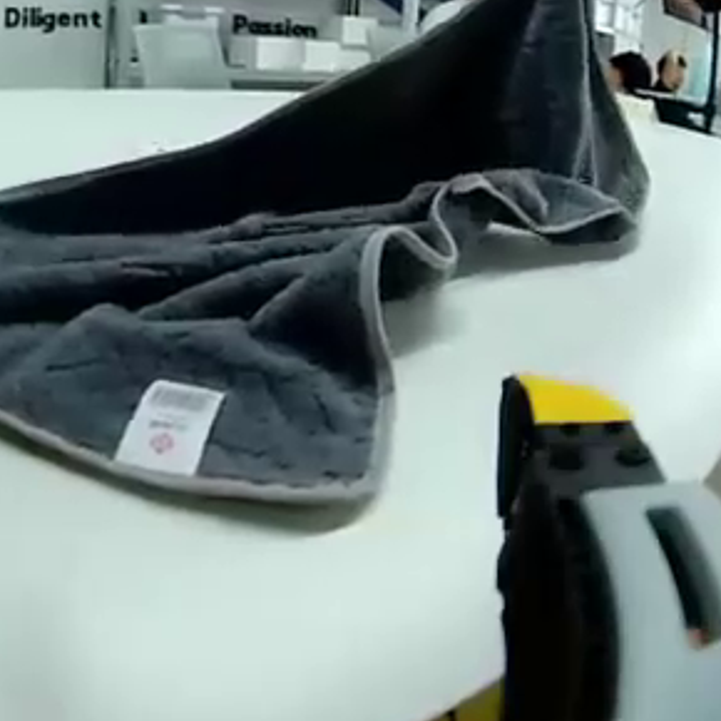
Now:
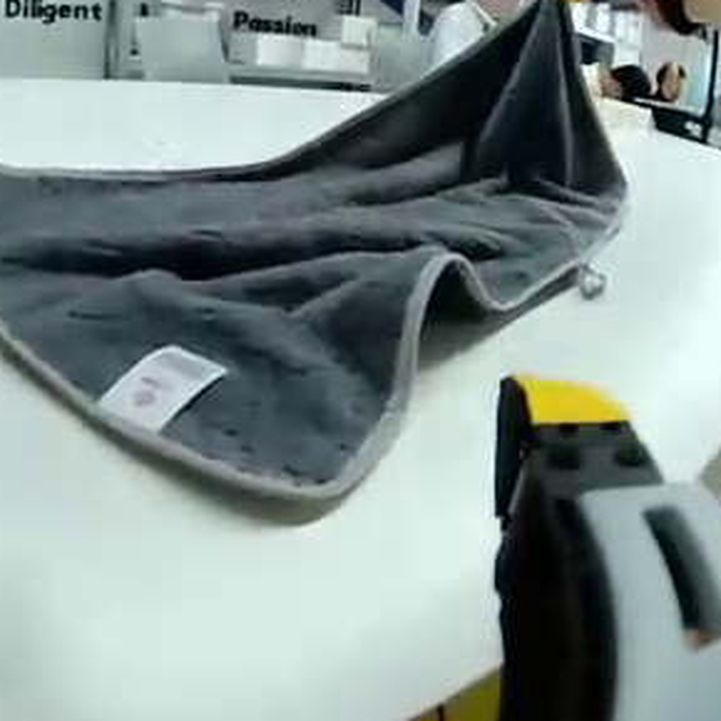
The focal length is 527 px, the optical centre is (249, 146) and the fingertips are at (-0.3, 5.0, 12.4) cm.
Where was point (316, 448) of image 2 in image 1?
[340, 447]
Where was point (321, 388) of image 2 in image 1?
[313, 390]
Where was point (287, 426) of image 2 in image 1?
[303, 433]
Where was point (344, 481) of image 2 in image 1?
[374, 475]
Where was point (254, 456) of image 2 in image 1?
[293, 470]
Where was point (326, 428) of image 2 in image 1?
[336, 427]
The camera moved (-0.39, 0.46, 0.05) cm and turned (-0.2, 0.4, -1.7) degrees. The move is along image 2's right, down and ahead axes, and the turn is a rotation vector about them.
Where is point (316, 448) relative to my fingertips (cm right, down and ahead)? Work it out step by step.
Match in image 1: (340, 447)
Lens distortion: too large to triangulate
Estimated depth ≈ 18.1 cm
Right of the camera ≈ 2.7 cm
Down from the camera ≈ 11.9 cm
From the fingertips = (right, down, depth) − fingertips = (2.7, 11.9, 18.1) − (-0.3, 5.0, 12.4) = (3.0, 6.9, 5.7) cm
Between the fingers? no
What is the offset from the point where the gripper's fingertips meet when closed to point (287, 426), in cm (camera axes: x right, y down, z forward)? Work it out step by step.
Match in image 1: (303, 433)
Lens distortion: too large to triangulate
Estimated depth ≈ 19.0 cm
Right of the camera ≈ 1.5 cm
Down from the camera ≈ 11.3 cm
From the fingertips = (right, down, depth) − fingertips = (1.5, 11.3, 19.0) − (-0.3, 5.0, 12.4) = (1.8, 6.3, 6.6) cm
Between the fingers? no
